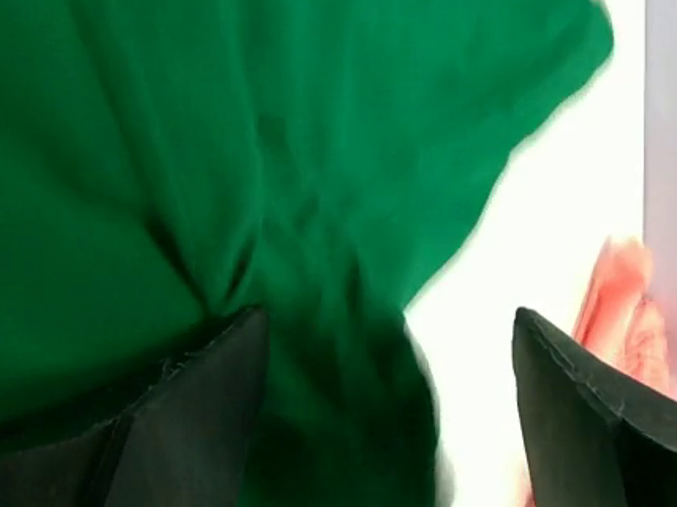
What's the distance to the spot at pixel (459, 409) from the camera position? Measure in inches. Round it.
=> The spot at pixel (459, 409) sits about 12 in away.
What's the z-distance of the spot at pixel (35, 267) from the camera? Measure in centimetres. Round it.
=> Roughly 12 cm from the viewpoint.
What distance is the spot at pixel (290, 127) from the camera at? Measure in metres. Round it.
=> The depth is 0.15 m.
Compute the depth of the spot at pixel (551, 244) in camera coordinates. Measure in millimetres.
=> Approximately 353 mm.
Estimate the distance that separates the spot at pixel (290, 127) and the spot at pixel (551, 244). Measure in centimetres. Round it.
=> Roughly 24 cm in a straight line.
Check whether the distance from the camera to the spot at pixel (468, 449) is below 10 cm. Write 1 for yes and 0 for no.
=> 0
